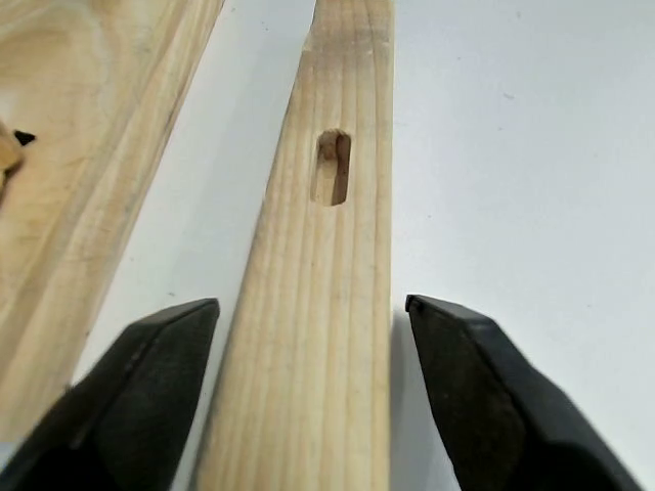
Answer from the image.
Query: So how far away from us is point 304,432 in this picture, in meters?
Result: Point 304,432 sits about 0.072 m away.
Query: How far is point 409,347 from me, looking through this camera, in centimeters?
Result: 10.5 cm or so.
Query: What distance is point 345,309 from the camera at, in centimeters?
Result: Roughly 8.4 cm from the viewpoint.
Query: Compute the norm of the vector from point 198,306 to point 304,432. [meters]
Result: About 0.043 m apart.
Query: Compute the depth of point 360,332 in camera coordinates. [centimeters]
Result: I'd say 8.1 cm.
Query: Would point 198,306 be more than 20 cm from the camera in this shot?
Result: no
